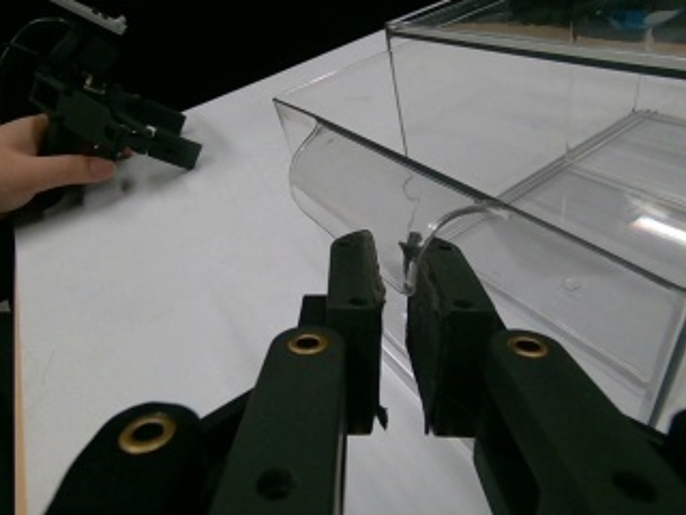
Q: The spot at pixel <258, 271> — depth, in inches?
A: about 10.6 inches
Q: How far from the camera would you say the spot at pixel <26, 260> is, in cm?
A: about 34.4 centimetres
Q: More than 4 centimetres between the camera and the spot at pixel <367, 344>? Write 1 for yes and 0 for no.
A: 1
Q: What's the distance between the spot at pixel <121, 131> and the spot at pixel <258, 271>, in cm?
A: about 16.8 centimetres
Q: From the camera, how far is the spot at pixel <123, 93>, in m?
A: about 0.436 metres
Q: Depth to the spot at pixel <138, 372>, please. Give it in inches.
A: about 9.0 inches
